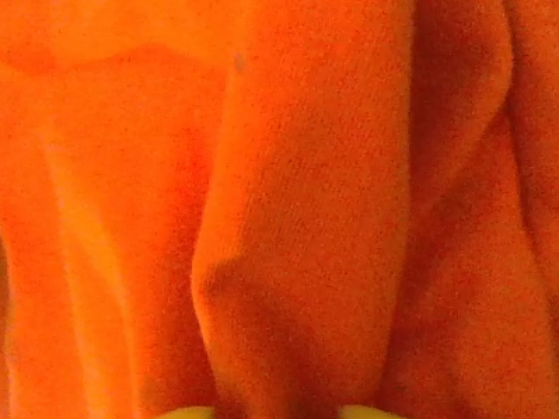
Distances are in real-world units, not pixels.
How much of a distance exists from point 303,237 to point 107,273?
0.171 ft

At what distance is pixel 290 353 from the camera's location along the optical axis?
0.092 m

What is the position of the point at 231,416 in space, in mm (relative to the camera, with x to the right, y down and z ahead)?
(-8, 36, 93)

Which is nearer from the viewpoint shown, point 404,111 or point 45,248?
point 404,111

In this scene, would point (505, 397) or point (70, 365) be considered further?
point (70, 365)

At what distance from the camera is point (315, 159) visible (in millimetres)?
87

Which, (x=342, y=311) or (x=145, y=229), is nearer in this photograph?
(x=342, y=311)

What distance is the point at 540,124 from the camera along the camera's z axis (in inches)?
3.58

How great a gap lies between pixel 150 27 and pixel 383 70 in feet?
0.173

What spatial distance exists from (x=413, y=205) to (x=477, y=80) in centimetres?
2.3

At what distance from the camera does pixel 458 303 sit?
3.79 inches

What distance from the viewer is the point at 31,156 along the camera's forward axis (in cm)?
13.3

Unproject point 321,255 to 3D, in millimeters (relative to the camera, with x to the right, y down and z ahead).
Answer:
(7, 8, 89)

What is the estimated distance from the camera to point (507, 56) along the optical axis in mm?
90

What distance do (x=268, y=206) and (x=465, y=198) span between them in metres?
0.036

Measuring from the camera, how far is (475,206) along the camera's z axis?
0.096 metres

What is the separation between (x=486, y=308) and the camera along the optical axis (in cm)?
9.4
